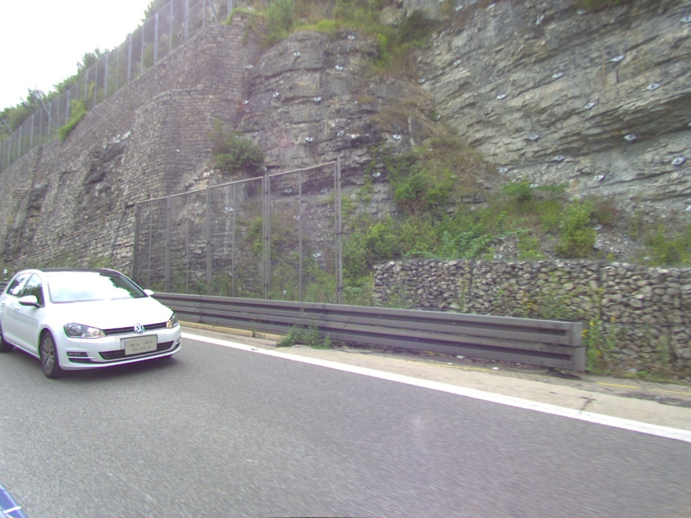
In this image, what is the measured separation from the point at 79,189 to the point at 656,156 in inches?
946

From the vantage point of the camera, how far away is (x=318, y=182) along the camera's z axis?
16.6 m

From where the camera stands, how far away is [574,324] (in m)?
6.11

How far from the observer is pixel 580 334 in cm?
591

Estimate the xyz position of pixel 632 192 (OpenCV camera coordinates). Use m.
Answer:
(8.75, -1.97, 13.74)

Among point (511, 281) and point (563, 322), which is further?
point (511, 281)

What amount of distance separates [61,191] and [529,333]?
24.6 m

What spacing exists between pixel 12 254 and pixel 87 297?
75.9 ft

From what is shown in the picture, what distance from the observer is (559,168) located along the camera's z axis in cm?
1543

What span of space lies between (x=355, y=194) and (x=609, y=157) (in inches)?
336

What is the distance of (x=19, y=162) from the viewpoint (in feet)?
102

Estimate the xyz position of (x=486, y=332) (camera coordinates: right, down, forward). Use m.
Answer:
(2.08, 1.06, 6.54)

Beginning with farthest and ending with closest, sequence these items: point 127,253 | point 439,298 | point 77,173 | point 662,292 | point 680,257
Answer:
point 77,173 → point 127,253 → point 680,257 → point 439,298 → point 662,292

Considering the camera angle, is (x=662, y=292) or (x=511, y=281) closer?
(x=662, y=292)

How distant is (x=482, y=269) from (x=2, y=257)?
30.7m

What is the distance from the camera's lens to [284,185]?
55.5 ft

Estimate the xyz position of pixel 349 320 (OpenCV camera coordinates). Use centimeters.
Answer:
(6, 110, 784)

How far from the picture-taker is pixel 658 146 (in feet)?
46.1

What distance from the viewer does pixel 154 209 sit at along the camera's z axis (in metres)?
15.9

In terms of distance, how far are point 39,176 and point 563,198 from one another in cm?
3131

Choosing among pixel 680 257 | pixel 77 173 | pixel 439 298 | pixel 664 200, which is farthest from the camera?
pixel 77 173

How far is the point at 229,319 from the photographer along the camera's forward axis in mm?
9898

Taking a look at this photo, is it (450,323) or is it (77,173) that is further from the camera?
(77,173)
